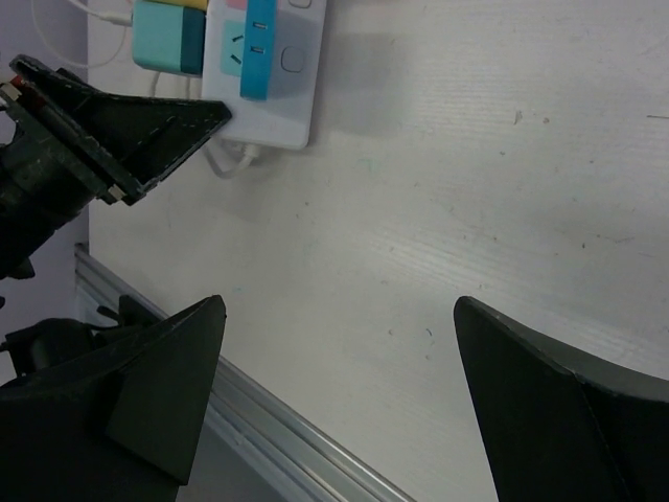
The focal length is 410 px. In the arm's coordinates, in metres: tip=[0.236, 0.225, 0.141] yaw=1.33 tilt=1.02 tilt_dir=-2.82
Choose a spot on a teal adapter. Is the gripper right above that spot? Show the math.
Teal adapter: pixel (168, 31)
Where the gripper would land: (483, 275)
Error right in the image ≈ -0.166 m
Error up in the image ≈ 0.156 m
Image right, in the arm's axes = (cos(yaw), sin(yaw)) = (cos(1.33), sin(1.33)) = (0.238, 0.971)
Image up, in the arm's axes = (-sin(yaw), cos(yaw)) = (-0.971, 0.238)
Move = error right * image right + error up * image up = -0.166 * (0.238, 0.971) + 0.156 * (-0.971, 0.238) = (-0.191, -0.124) m
Target = tip + move = (0.236, 0.225) + (-0.191, -0.124) = (0.045, 0.101) m
Length of the move = sqrt((-0.191)^2 + (-0.124)^2) = 0.228 m
Lined up (within 0.02 m)? 0.228 >= 0.02, so no
